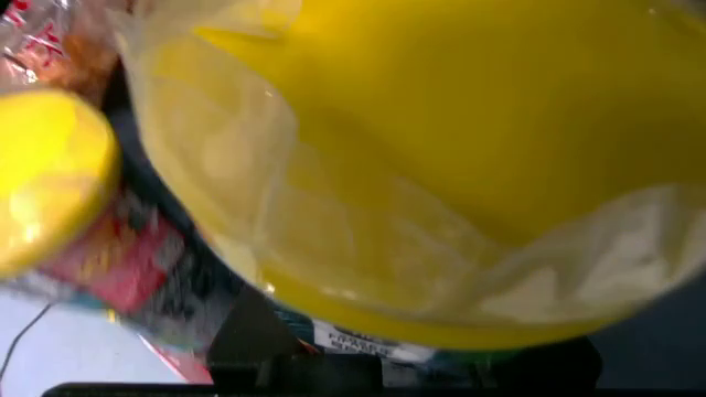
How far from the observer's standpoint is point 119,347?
1178mm

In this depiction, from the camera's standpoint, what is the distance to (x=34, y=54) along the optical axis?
0.342 metres

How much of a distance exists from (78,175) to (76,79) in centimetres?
35.4

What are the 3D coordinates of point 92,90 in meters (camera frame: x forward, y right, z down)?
(0.379, -0.270, -0.114)

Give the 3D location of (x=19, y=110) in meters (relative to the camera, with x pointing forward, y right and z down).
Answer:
(0.108, -0.098, -0.026)

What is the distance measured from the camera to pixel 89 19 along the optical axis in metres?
0.339

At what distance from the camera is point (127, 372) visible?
1142mm

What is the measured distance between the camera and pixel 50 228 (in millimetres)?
87

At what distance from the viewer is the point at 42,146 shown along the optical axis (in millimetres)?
98

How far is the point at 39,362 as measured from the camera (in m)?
1.163

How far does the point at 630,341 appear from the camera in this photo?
27.8 centimetres

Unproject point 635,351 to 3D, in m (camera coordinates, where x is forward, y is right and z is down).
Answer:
(0.275, 0.216, 0.115)

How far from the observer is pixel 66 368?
3.785 feet

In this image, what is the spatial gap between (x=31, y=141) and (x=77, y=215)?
0.094ft
